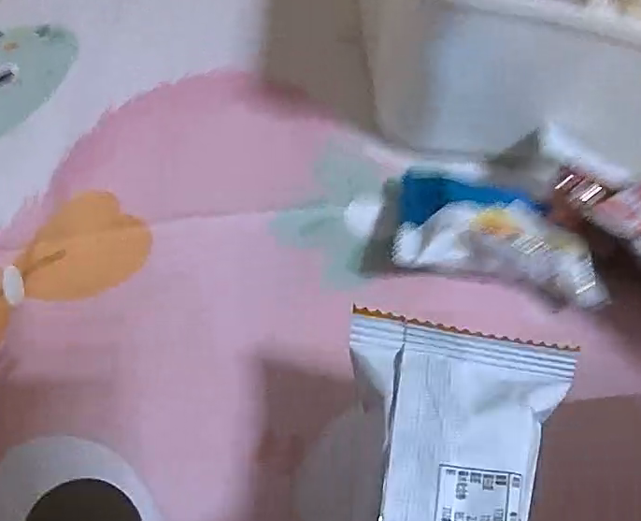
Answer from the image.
The point at 530,425 sits 11.3 centimeters from the camera.
The point at 131,213 sits 21.7 centimeters from the camera.
The point at 449,269 sits 20.7 centimeters from the camera.
The point at 451,281 sits 20.5 centimeters from the camera.
The point at 441,181 sits 21.0 centimeters from the camera.
The point at 169,371 sits 17.8 centimeters from the camera.
The Euclidean distance from the point at 169,371 to the point at 451,281 measures 10.3 centimeters.
